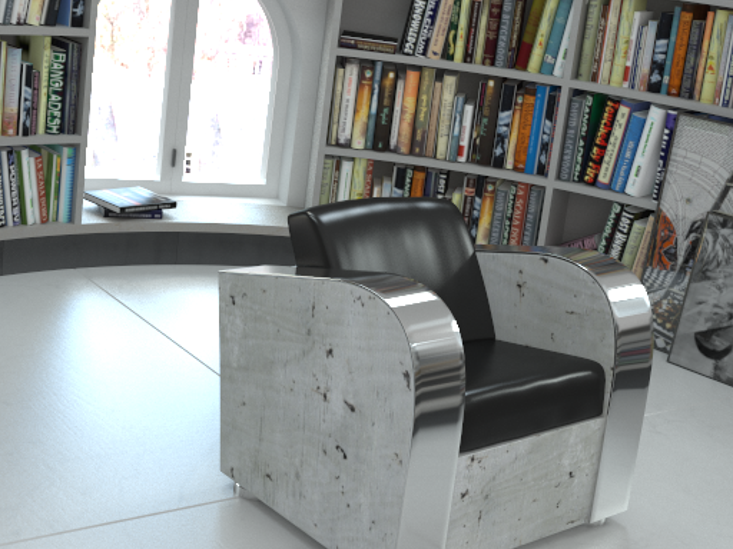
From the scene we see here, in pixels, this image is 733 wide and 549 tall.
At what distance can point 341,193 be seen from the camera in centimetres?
505

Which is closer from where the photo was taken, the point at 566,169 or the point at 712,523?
the point at 712,523

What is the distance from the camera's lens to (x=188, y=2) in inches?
200

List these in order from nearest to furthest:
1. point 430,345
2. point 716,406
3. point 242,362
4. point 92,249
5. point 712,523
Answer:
point 430,345 → point 242,362 → point 712,523 → point 716,406 → point 92,249

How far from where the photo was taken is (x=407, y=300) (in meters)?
2.71

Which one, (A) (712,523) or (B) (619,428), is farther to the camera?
(A) (712,523)

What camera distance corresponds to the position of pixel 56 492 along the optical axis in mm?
3073

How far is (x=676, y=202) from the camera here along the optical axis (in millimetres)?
4585

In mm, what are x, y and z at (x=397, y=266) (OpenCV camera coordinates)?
(78, -21, 3212)

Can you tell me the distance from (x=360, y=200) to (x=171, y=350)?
109 centimetres

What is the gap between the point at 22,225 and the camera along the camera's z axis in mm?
4599

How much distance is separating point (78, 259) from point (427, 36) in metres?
1.58

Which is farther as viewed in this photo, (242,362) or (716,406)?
(716,406)

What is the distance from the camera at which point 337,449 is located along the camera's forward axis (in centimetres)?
284

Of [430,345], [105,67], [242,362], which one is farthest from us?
[105,67]

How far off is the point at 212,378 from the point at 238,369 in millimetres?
800

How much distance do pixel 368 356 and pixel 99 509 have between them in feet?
2.59

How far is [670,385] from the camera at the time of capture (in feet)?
14.2

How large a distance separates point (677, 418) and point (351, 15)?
2123mm

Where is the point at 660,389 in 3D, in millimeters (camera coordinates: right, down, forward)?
(980, 381, 4283)

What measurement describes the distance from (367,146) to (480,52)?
1.90ft

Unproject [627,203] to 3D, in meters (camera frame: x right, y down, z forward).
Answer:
(0.98, -0.27, 4.75)

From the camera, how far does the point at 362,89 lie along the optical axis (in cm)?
492
